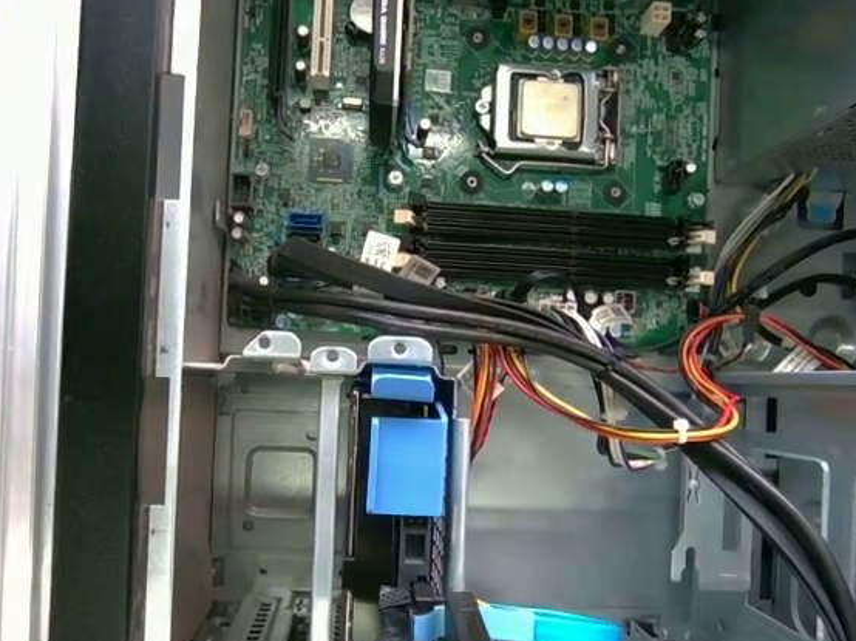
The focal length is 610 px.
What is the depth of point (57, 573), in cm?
14.3
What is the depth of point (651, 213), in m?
0.317
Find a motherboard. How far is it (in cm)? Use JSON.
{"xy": [472, 144], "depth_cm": 31.1}
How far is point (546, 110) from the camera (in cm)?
30.8
